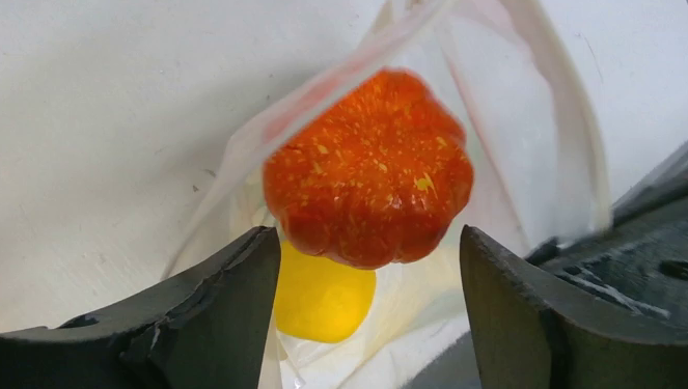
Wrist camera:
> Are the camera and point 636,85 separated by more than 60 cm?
No
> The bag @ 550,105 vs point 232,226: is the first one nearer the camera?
No
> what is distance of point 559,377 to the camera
6.7 cm
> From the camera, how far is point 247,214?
33.4 cm
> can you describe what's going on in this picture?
a black gripper is reaching toward a thin, whitish plastic bag on a pale surface. there's a shiny, lumpy orange-red item in the bag's opening, with a smooth yellow one just below it.
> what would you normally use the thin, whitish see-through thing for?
carrying or holding items
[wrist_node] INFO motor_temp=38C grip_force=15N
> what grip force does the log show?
15 N
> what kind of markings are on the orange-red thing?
small yellowish specks
